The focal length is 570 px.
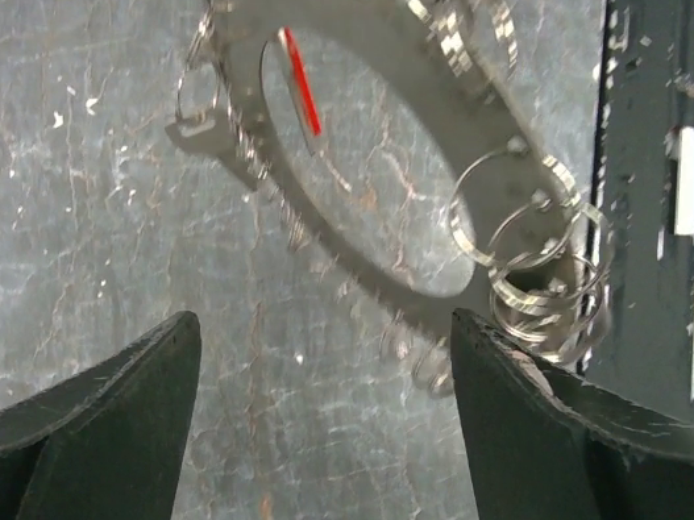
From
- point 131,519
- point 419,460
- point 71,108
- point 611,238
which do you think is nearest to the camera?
point 131,519

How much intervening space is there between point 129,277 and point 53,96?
5.48 inches

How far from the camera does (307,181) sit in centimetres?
36.1

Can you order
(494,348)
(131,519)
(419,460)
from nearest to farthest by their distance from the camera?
(131,519) < (494,348) < (419,460)

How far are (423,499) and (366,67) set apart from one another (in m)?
0.269

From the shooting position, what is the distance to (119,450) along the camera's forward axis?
0.092 metres

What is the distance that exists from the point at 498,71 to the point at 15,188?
325mm

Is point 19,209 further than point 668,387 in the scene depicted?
Yes

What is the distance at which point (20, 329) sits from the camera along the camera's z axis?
346 mm

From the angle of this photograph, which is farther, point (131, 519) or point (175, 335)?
point (175, 335)

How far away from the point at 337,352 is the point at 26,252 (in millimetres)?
208

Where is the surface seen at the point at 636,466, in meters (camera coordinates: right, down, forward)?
(0.031, 0.022, 0.061)

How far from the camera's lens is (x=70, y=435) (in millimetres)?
76

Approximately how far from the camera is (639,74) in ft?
1.210

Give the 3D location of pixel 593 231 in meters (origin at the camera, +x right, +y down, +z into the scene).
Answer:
(0.150, -0.018, 0.350)

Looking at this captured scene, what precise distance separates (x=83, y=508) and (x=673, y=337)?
342 millimetres

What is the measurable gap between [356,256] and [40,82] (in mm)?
247

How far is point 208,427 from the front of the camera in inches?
13.08

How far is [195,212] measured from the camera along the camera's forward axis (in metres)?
0.358

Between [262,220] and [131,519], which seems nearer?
[131,519]

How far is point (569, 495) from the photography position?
7.8 cm

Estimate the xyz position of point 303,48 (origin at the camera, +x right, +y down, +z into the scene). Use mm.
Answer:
(-29, -142, 379)

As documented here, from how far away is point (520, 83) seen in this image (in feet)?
1.214
